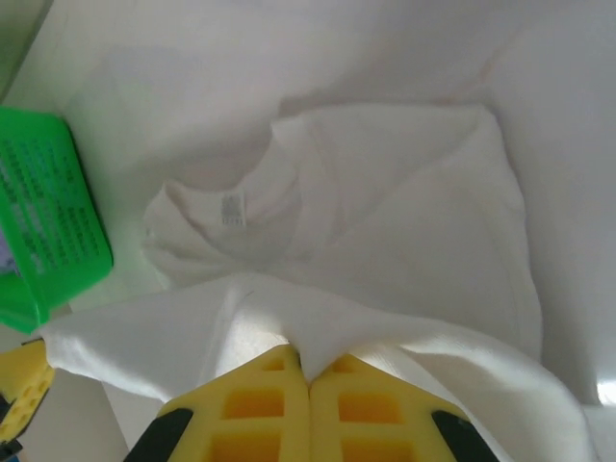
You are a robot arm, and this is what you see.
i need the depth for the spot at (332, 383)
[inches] 2.8
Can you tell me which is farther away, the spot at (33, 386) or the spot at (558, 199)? spot at (33, 386)
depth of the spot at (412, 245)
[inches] 7.9
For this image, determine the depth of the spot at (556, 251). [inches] 6.4
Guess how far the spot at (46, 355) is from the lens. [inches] 10.1
